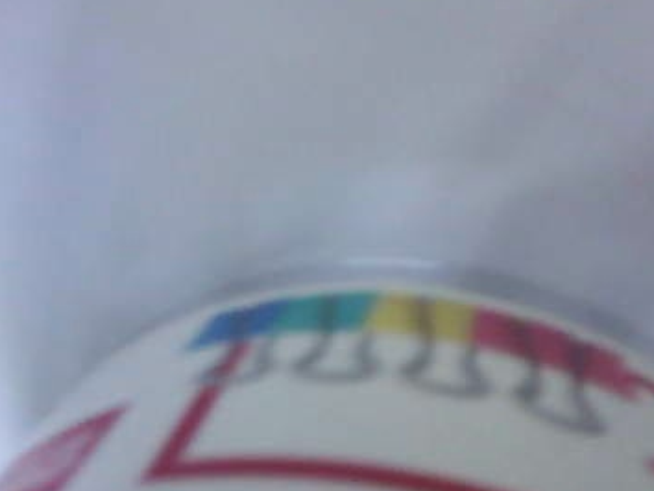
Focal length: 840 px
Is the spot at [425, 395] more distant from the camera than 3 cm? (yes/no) yes
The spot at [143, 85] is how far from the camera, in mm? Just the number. 87
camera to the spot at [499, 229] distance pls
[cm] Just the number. 8.5
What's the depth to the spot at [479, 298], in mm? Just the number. 86
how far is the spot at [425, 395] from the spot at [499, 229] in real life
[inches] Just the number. 0.8
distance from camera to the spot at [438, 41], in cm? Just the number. 8.0
